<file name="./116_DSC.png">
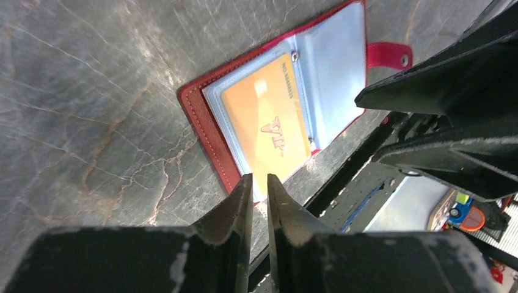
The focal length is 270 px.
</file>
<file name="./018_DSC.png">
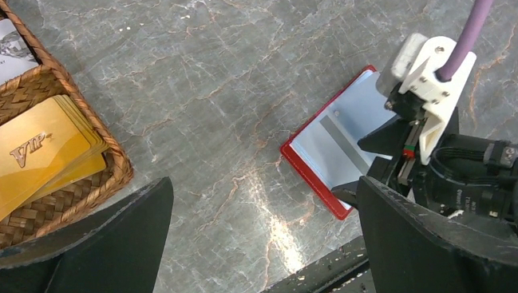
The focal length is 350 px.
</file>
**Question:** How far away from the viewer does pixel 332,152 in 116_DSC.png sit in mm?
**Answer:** 251

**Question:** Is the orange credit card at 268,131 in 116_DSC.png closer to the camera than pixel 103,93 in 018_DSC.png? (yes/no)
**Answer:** yes

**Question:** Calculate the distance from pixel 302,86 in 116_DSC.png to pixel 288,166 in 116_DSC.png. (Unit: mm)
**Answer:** 60

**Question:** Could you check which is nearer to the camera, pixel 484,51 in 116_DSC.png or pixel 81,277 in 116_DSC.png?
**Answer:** pixel 81,277 in 116_DSC.png

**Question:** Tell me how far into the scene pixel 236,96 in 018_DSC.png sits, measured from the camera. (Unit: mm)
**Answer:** 361

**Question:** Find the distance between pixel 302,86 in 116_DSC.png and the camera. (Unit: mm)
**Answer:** 182

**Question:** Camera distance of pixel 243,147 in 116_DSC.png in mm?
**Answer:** 167

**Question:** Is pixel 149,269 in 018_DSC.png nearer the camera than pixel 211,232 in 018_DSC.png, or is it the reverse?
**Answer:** pixel 149,269 in 018_DSC.png

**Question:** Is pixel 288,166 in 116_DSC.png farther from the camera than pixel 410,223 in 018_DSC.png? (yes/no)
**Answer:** yes

